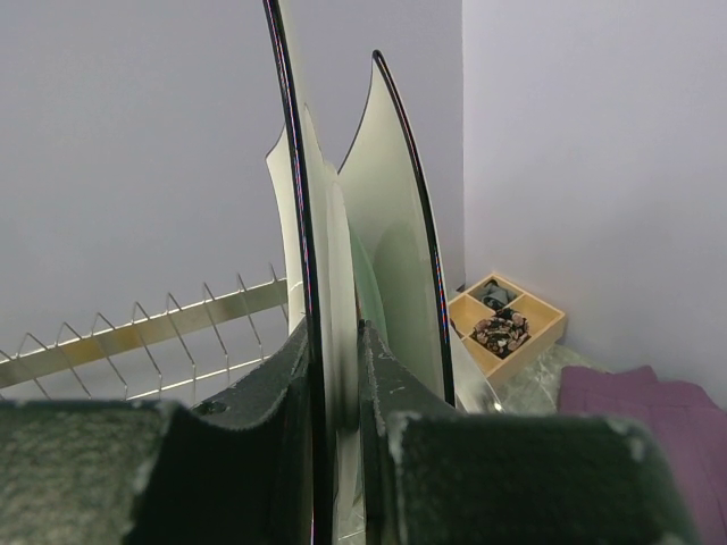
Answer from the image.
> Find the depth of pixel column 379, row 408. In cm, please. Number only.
7.6
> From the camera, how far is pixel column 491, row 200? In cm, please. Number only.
75.8
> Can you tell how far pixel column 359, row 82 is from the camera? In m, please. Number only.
0.577
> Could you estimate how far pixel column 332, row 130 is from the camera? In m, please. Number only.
0.583
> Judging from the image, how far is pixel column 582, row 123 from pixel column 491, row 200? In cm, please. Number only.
20.6
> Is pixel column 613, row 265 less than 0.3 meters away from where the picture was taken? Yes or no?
no
